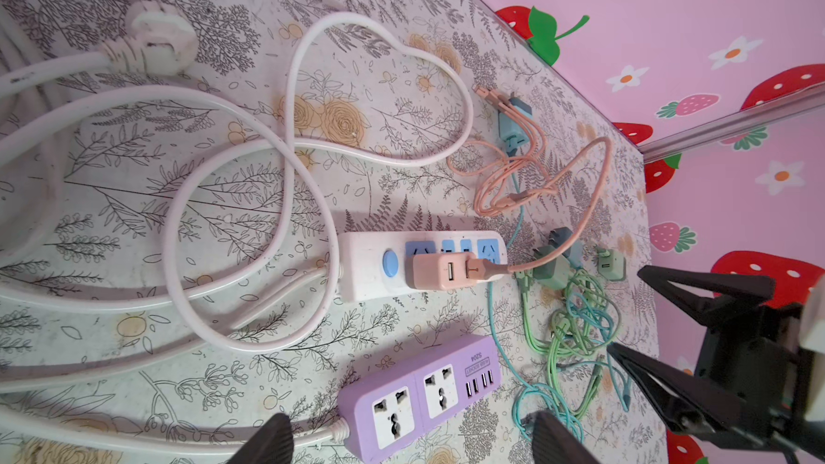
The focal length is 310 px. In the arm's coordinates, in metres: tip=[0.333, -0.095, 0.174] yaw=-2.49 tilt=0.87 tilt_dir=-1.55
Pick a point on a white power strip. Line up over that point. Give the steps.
White power strip: pixel (376, 254)
Spot straight below the gripper: (279, 368)
Error right in the picture ≈ 0.060 m
Error up in the picture ≈ 0.080 m
Picture right, in the arm's axes = (cos(yaw), sin(yaw)) = (cos(-2.49), sin(-2.49)) = (-0.795, -0.606)
Picture up, in the arm's axes = (-sin(yaw), cos(yaw)) = (0.606, -0.795)
Move = error right · picture right + error up · picture up = 0.060 · (-0.795, -0.606) + 0.080 · (0.606, -0.795) = (0.001, -0.100) m
New position = tip + move = (0.333, -0.095) + (0.001, -0.100) = (0.334, -0.195) m
Length of the move = √(0.001² + (-0.100)²) = 0.100 m
Lined up already (within 0.02 m)? 0.100 ≥ 0.02, so no
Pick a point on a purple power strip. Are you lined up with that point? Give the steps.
Purple power strip: pixel (367, 401)
Spot straight below the gripper: (279, 368)
Error right in the picture ≈ 0.057 m
Error up in the picture ≈ -0.023 m
Picture right, in the arm's axes = (cos(yaw), sin(yaw)) = (cos(-2.49), sin(-2.49)) = (-0.795, -0.606)
Picture up, in the arm's axes = (-sin(yaw), cos(yaw)) = (0.606, -0.795)
Move = error right · picture right + error up · picture up = 0.057 · (-0.795, -0.606) + (-0.023) · (0.606, -0.795) = (-0.059, -0.016) m
New position = tip + move = (0.333, -0.095) + (-0.059, -0.016) = (0.274, -0.111) m
Length of the move = √((-0.059)² + (-0.016)²) = 0.061 m
Lined up (within 0.02 m)? 0.061 ≥ 0.02, so no
